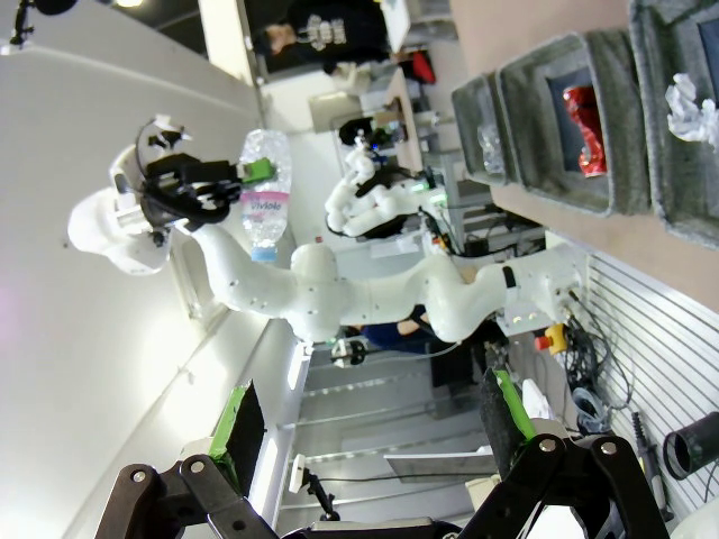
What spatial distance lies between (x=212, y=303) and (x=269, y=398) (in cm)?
120.4

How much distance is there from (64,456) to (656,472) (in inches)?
81.97

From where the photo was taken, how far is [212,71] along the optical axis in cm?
468.2

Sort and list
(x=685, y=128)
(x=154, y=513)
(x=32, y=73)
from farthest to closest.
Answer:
(x=32, y=73)
(x=685, y=128)
(x=154, y=513)

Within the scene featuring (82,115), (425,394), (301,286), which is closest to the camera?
(301,286)

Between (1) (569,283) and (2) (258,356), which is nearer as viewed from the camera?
(1) (569,283)

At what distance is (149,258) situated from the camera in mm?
585

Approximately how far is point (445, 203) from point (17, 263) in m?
2.371

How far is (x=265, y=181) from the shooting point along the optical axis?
1.621 feet

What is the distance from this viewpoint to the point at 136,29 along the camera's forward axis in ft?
9.263

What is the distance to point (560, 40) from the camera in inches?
15.49

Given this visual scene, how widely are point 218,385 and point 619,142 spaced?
3.220m

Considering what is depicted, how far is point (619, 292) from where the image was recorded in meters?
0.736

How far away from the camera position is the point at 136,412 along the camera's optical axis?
2.012 metres

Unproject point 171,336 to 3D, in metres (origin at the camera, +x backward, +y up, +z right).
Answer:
(-2.646, -0.402, -1.284)

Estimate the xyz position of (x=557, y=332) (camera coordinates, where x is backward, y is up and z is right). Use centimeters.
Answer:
(-104.4, -15.1, 56.1)

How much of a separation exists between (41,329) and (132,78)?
2.264 metres

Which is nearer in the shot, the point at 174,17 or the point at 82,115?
the point at 82,115

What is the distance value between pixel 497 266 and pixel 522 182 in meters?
0.356

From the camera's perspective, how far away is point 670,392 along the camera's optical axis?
0.578m

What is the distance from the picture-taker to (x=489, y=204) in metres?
2.684

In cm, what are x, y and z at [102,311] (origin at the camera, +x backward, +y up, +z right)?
(-198.7, -18.4, -141.0)

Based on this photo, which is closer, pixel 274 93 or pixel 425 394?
pixel 425 394
